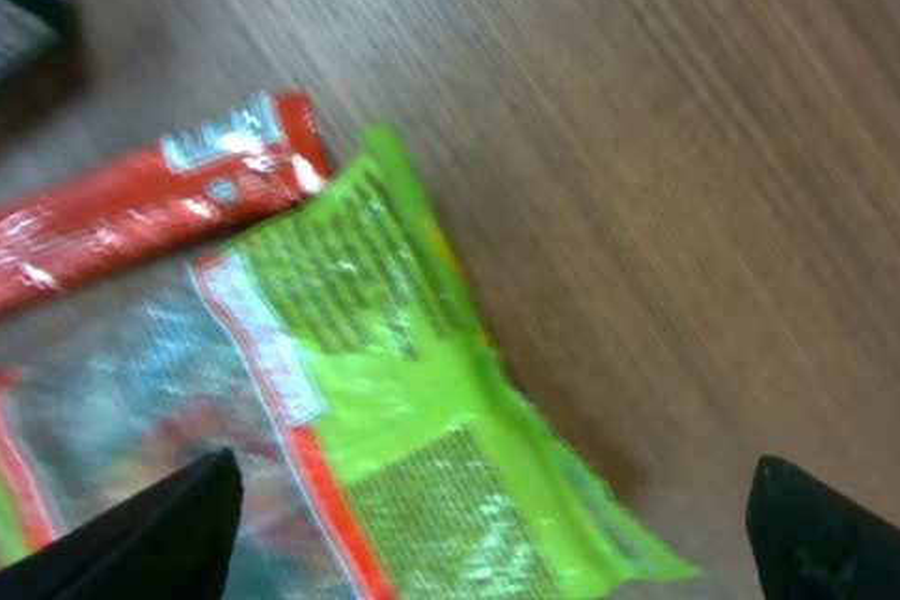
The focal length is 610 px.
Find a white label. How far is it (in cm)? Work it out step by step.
Location: (231, 135)
Edges: (167, 158), (274, 115)
Apparent size = √((274 - 167)² + (158 - 115)²) = 115 px
Physical size ≈ 3.3 cm
Depth = focal length × physical size / apparent size = 610 × 3.3 / 115 = 17.5 cm
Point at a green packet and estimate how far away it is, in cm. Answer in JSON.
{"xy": [306, 358], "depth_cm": 16.1}
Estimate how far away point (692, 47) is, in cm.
18.5
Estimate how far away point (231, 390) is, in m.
0.18
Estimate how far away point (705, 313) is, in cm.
18.3
